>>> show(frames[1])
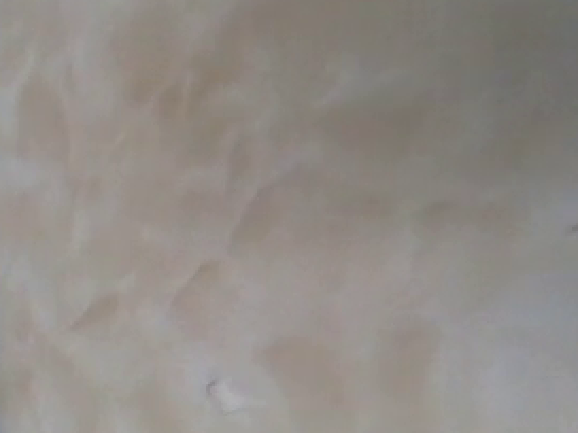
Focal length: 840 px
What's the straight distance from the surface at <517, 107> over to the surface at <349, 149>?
About 1.3 in.

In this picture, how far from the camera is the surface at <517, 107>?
About 5.4 in.

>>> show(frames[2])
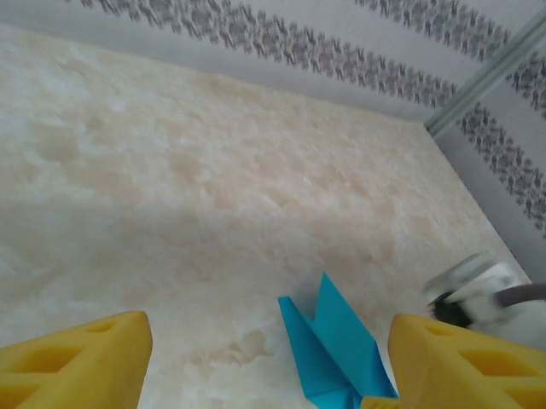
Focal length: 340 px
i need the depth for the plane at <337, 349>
About 13.4 in.

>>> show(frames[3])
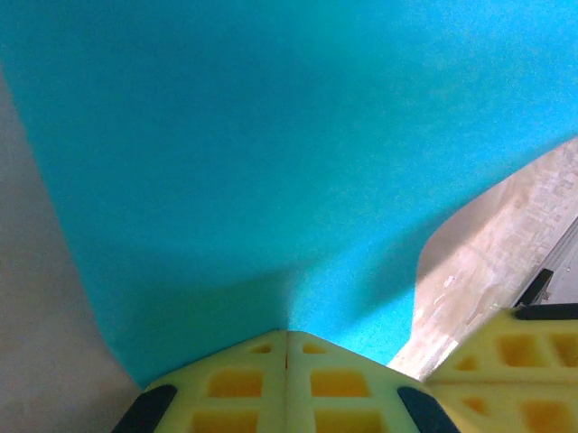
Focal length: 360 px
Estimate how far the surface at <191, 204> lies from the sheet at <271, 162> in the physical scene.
About 0.7 in.

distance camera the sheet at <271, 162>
About 2.7 in.

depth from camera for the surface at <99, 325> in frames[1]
About 8.4 in.

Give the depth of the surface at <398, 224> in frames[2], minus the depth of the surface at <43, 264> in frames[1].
12.1 in.

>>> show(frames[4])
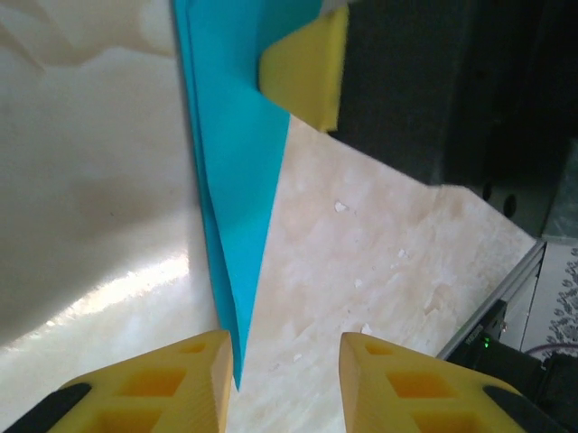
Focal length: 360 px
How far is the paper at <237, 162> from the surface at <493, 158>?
About 3.2 in.

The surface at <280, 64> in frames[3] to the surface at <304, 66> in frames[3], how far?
About 0.2 in.

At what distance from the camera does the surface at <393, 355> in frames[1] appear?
About 6.2 in.

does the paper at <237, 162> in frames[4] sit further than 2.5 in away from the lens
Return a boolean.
True

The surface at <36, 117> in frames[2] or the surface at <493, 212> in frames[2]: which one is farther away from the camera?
The surface at <493, 212> in frames[2].

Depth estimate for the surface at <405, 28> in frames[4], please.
About 3.5 in.

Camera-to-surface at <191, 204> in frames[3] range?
About 2.4 in.

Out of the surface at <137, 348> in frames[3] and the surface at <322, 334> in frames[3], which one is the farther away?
The surface at <322, 334> in frames[3].

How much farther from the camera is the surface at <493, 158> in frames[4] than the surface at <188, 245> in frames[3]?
1.6 in.

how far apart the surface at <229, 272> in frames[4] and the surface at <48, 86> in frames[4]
About 3.3 in.

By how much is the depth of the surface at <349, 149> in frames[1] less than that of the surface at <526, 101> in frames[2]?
21.1 in.

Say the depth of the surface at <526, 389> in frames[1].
About 5.6 in.

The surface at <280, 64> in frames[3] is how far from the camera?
About 2.4 in.

